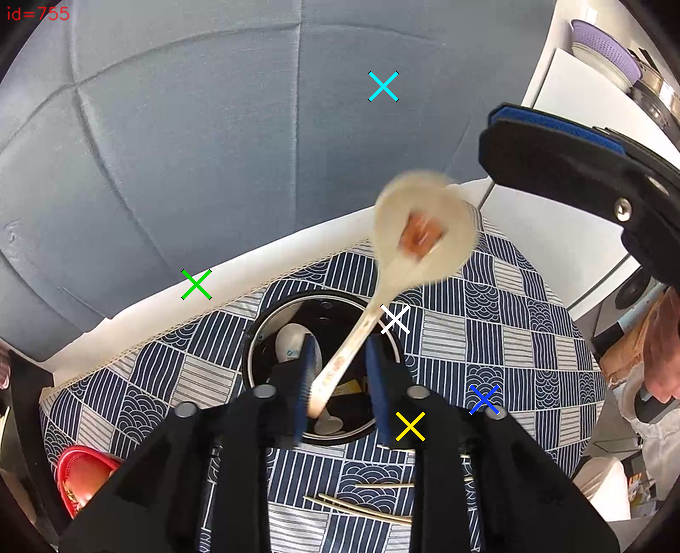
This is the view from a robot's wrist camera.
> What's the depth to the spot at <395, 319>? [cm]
35.6 cm
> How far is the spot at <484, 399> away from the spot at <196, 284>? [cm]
44.7 cm
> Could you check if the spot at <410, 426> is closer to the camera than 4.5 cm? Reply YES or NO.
NO
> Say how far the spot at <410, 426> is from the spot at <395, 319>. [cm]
29.1 cm
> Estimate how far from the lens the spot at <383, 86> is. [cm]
25.6 cm
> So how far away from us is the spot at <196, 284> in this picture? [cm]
34.6 cm
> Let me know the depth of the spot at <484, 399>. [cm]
29.8 cm
